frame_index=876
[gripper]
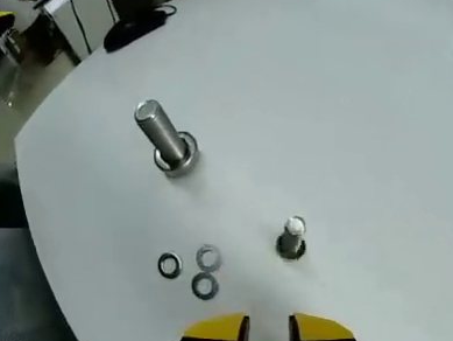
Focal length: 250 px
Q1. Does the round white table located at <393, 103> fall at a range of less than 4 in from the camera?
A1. No

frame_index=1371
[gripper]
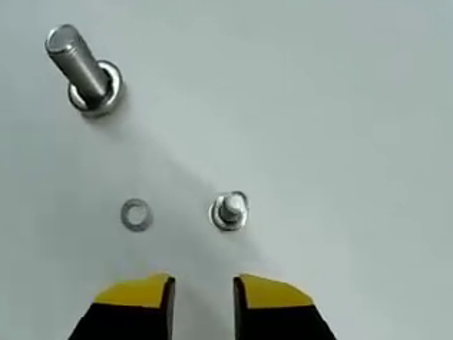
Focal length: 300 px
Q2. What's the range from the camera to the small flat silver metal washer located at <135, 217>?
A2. 6.7 in

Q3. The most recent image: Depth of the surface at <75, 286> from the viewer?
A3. 6.2 in

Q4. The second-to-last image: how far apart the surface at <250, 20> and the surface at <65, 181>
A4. 12.2 in

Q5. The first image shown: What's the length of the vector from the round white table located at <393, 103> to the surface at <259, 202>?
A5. 6.6 in

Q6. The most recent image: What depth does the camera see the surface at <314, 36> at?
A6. 8.0 in

